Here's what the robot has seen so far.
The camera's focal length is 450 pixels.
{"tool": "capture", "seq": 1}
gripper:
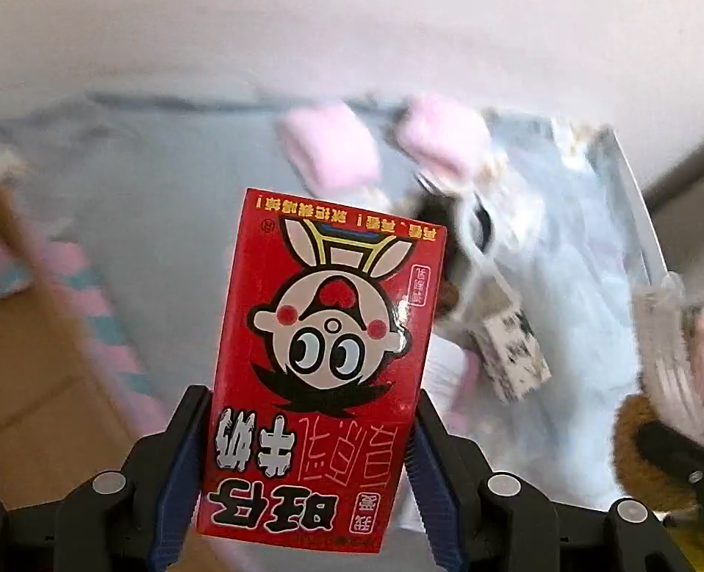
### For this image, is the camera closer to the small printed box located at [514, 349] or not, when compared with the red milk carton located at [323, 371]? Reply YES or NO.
NO

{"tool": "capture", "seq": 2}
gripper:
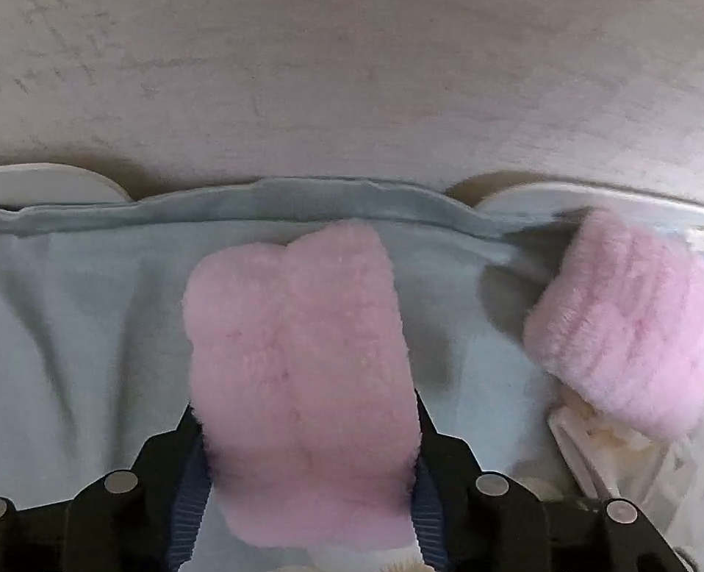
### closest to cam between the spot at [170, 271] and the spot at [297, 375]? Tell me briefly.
The spot at [297, 375], it seems.

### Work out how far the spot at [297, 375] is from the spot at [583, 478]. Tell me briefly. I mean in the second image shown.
Estimated: 108 millimetres.

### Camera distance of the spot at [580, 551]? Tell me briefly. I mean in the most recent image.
The camera is 65 millimetres from the spot at [580, 551].

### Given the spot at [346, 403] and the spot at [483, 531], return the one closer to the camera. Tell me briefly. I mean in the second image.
The spot at [483, 531] is closest.

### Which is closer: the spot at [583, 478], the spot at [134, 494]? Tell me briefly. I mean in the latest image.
Looks like the spot at [134, 494].

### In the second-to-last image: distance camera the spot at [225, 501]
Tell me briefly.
Close to 93 millimetres.

